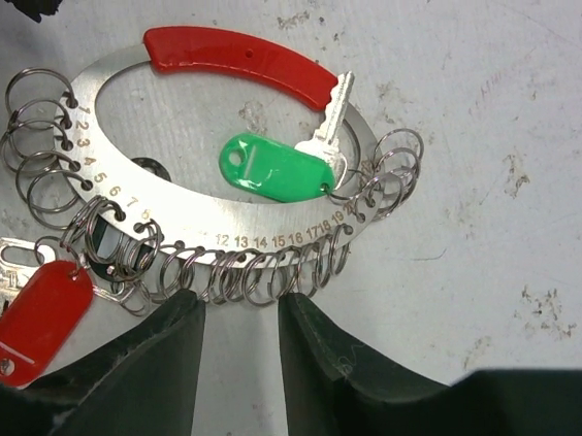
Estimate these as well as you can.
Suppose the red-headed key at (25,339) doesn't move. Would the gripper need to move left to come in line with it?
yes
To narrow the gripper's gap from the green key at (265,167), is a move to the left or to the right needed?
right
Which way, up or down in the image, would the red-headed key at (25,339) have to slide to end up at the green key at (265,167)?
up
